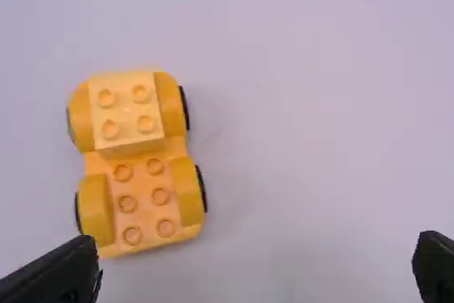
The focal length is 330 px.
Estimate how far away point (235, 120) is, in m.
0.211
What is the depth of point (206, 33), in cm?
22.9
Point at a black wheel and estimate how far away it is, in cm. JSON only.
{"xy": [198, 173], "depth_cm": 17.3}
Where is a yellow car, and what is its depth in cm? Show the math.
Position in the image: (140, 196)
Opposite edges: (112, 73), (150, 247)
Span in the image = √((150 - 112)² + (247 - 73)²) = 178 px
Real span ≈ 8.8 cm
Depth = focal length · real span / span in the image = 330 · 8.8 / 178 = 16.3 cm
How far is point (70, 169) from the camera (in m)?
0.183
